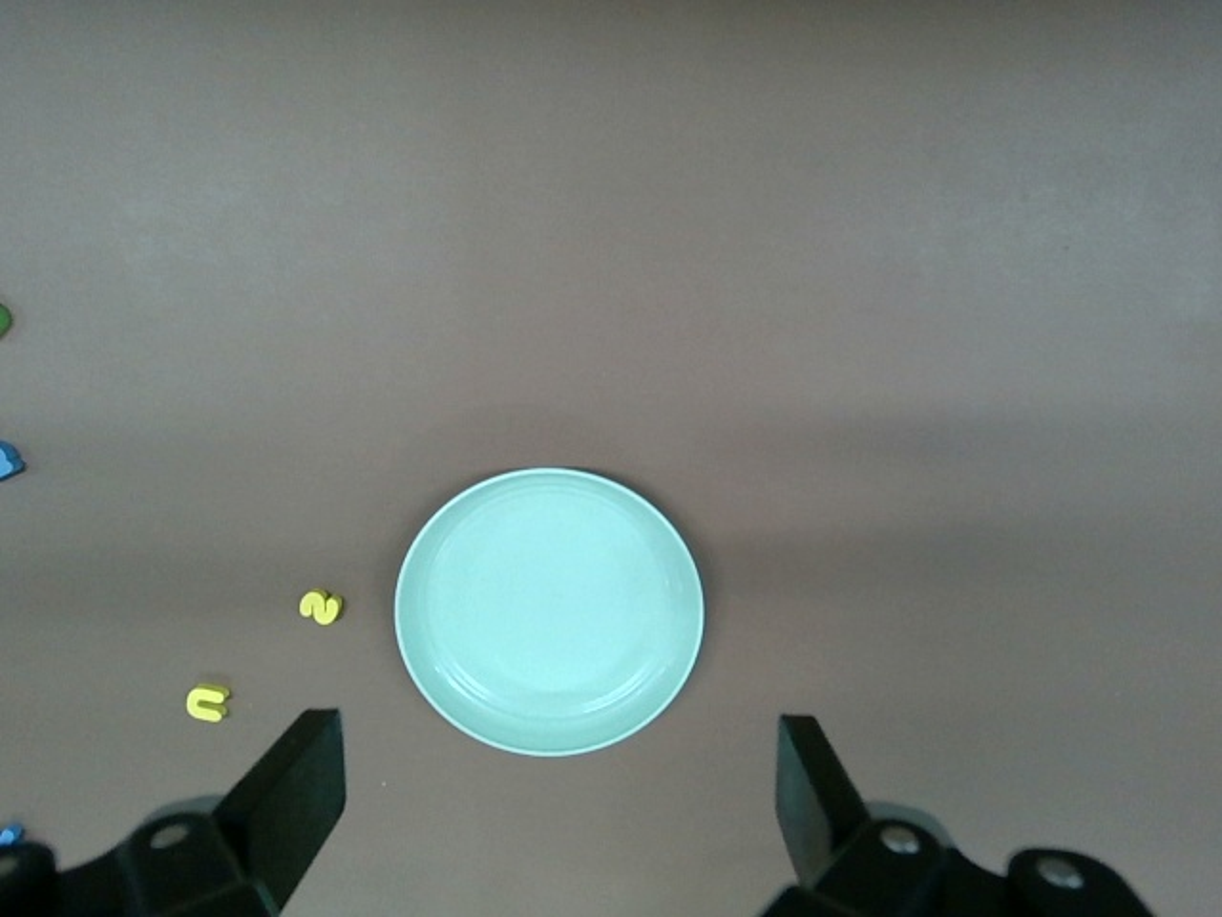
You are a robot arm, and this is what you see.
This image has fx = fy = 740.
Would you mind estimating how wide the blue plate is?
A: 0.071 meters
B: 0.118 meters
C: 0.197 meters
C: 0.197 meters
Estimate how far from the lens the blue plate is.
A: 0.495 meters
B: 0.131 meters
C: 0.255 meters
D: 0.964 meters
A: 0.495 meters
